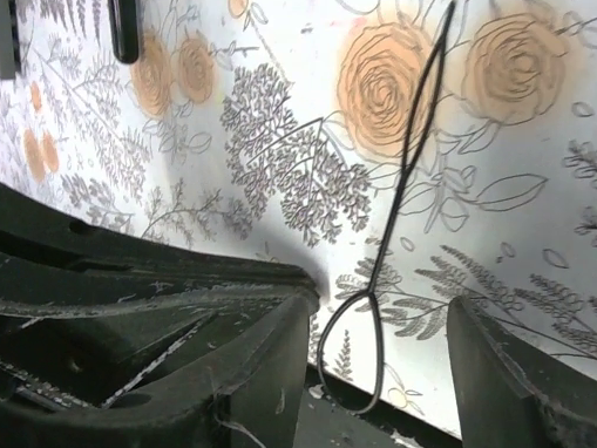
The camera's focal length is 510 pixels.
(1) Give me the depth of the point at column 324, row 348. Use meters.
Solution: 0.200 meters
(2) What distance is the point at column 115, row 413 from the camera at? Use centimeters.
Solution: 6.8 centimeters
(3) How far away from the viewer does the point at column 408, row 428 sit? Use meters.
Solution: 0.172 meters
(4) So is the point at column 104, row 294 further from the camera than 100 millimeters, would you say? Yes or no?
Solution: yes
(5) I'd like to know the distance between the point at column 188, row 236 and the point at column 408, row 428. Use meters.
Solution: 0.146 meters
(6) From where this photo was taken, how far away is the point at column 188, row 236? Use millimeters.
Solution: 265 millimeters
